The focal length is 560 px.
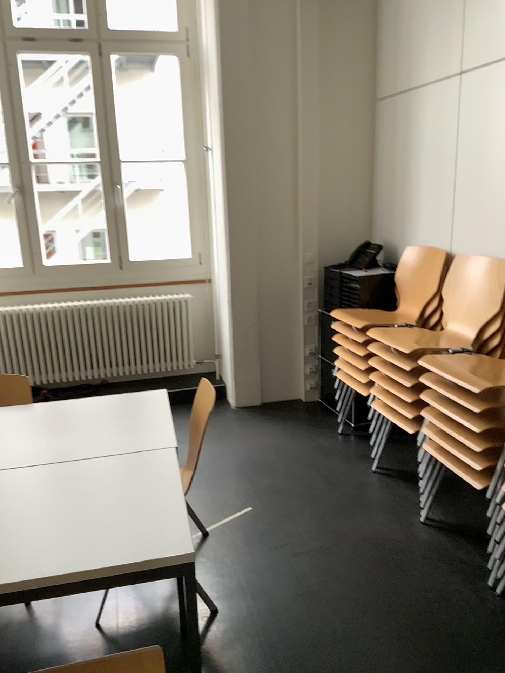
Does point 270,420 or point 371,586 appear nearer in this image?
point 371,586

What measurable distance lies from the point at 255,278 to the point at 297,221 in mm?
515

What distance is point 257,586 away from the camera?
2.31 m

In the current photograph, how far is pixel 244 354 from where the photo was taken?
4.11m

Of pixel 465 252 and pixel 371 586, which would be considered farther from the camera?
pixel 465 252

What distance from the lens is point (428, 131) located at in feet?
10.8

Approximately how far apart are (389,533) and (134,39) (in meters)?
3.64

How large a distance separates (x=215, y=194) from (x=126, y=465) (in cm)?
273

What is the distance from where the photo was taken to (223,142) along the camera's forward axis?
12.6 ft

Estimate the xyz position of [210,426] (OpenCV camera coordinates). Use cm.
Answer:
(-29, 68, 391)

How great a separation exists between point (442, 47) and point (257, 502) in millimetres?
2682

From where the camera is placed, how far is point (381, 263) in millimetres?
3764

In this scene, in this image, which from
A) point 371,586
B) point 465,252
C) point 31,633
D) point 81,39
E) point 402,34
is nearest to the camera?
point 31,633

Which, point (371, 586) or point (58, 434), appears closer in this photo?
point (58, 434)

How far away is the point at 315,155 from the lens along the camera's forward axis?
3932 mm

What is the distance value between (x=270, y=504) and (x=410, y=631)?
0.99 meters

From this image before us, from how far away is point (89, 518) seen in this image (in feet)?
5.09

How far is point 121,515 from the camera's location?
5.12ft

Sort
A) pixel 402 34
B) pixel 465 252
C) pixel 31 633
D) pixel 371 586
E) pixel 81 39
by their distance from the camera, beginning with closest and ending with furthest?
1. pixel 31 633
2. pixel 371 586
3. pixel 465 252
4. pixel 402 34
5. pixel 81 39

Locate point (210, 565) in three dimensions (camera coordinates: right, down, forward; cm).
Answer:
(-18, 103, 244)

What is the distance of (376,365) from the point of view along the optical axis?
3111 millimetres

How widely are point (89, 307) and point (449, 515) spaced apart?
9.34 feet

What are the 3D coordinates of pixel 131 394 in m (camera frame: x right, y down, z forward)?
(-0.52, 0.28, 2.41)
